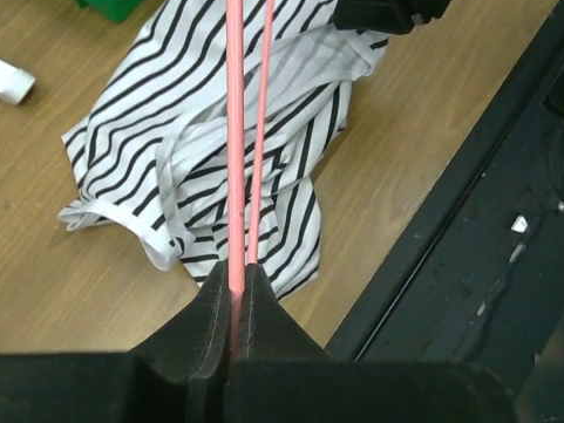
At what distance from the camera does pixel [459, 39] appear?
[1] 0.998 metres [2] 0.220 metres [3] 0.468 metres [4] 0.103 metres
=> 3
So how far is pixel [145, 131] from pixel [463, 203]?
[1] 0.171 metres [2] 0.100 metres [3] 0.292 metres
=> 3
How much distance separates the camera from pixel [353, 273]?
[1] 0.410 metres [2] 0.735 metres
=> 1
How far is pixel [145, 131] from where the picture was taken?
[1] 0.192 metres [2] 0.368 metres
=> 2
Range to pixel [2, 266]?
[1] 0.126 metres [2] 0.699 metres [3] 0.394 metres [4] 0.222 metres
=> 3
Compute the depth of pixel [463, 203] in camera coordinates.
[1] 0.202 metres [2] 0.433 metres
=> 2
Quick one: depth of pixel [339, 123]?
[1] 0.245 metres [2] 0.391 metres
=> 2
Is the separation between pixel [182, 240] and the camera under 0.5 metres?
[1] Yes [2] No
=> 1
